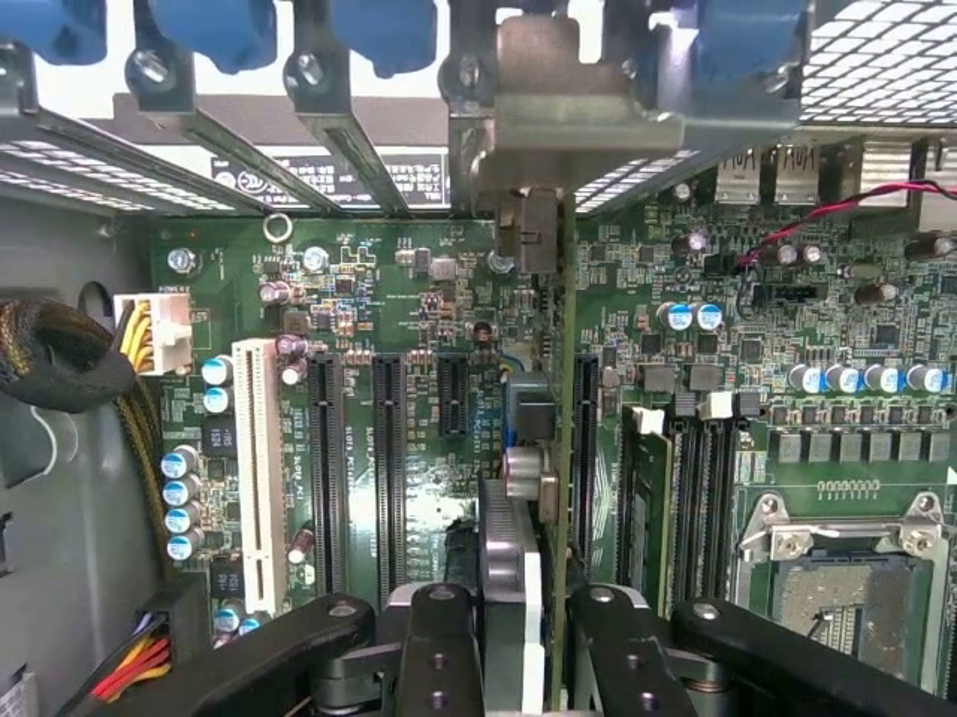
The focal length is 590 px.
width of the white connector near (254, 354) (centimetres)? 1.3 centimetres
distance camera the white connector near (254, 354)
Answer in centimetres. 17.4 centimetres
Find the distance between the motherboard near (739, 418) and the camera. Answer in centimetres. 19.1 centimetres
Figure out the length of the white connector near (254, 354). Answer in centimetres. 8.5 centimetres
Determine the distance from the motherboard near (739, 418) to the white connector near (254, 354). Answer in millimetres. 153 millimetres
